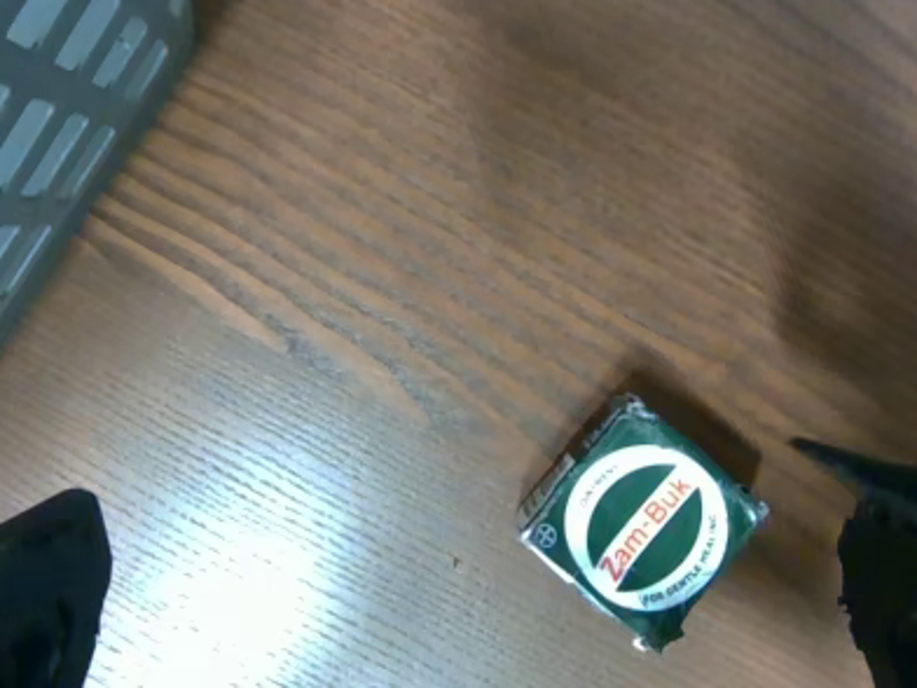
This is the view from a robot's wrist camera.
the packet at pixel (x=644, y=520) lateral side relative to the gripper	Right
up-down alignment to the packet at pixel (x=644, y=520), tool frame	Down 12.1 centimeters
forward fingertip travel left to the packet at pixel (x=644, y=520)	12.6 centimeters
